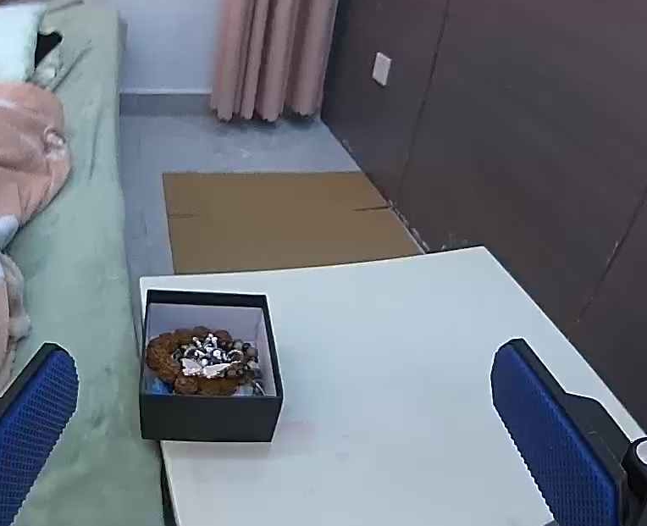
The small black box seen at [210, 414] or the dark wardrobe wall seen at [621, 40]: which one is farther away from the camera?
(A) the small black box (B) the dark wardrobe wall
B
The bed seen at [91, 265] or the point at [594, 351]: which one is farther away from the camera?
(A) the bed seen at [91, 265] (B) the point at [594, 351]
B
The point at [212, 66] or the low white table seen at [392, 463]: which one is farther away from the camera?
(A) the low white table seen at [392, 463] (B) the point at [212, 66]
B
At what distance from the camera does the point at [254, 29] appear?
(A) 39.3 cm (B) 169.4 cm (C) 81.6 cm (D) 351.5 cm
B
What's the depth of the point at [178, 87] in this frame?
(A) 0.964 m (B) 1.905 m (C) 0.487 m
B
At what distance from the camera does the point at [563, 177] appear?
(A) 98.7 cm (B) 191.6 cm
A
